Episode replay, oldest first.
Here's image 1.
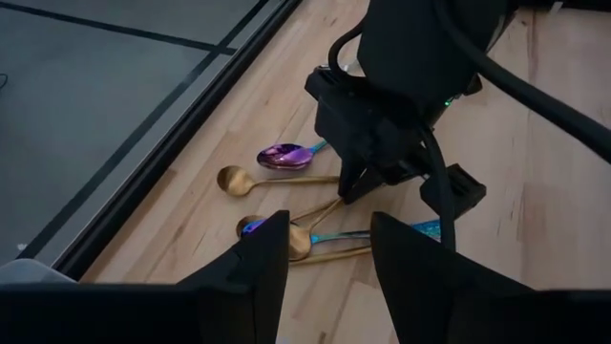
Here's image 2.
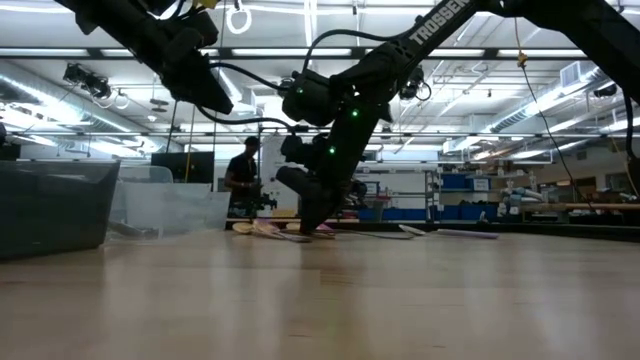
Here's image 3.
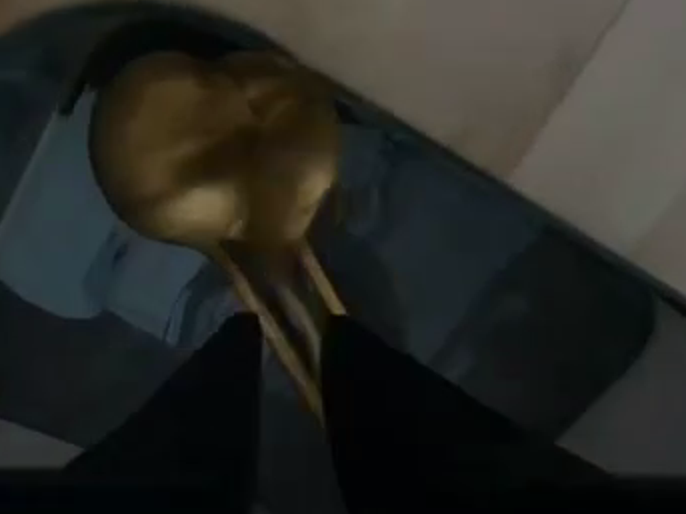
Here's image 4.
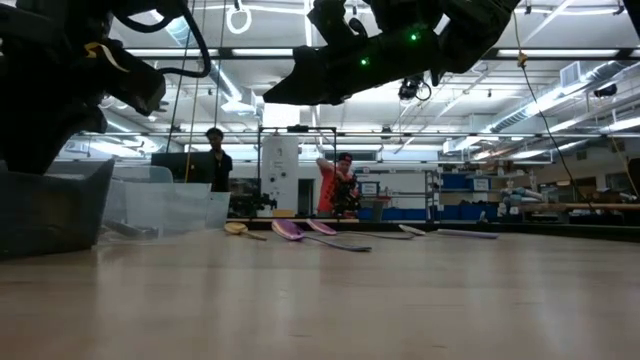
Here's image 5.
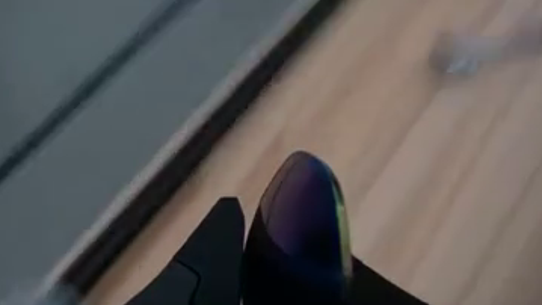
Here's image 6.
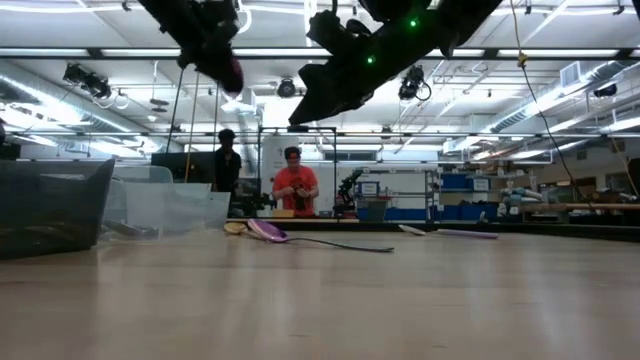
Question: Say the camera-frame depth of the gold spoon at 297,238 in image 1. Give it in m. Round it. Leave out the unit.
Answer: 0.31

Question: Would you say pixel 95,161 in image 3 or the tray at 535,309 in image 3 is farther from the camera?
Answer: tray at 535,309 in image 3

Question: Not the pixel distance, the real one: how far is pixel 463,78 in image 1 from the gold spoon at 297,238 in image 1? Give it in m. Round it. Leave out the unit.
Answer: 0.21

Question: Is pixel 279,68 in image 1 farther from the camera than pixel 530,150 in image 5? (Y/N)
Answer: Y

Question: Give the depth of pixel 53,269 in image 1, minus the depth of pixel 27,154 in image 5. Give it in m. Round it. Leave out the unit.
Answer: -1.29

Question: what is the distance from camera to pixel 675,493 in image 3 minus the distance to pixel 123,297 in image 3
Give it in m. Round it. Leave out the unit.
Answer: -0.12

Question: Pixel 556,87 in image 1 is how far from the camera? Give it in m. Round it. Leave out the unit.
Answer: 0.40

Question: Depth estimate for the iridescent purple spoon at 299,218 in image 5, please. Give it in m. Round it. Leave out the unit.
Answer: 0.09

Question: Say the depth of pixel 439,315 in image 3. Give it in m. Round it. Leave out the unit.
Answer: 0.19

